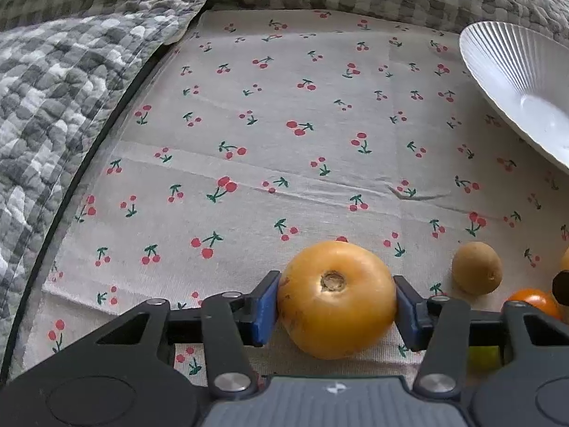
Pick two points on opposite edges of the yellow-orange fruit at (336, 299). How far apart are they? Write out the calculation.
True span ≈ 4.9 cm
Opposite edges: (336, 240), (336, 359)
Span in the image = 359 − 240 = 119 px
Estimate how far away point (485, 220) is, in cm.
20.6
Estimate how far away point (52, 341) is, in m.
0.125
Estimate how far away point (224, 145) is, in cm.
21.1
